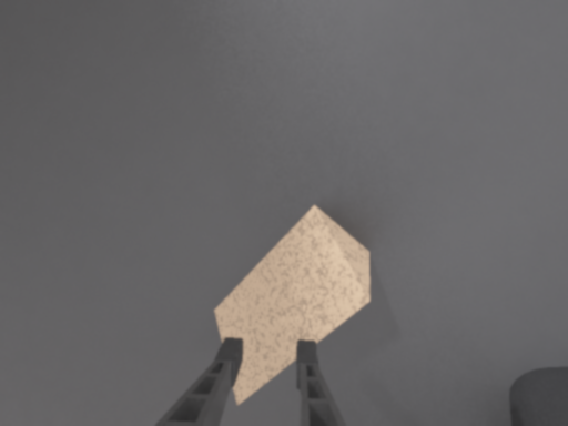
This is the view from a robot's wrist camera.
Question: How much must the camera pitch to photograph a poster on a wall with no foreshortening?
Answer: 65°

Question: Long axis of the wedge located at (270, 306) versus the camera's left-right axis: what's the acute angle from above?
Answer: 51°

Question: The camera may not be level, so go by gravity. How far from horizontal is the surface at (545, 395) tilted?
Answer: 90°

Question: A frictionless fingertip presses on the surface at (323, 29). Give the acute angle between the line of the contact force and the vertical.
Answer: 0°

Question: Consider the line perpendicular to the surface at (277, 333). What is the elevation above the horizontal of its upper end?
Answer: 41°

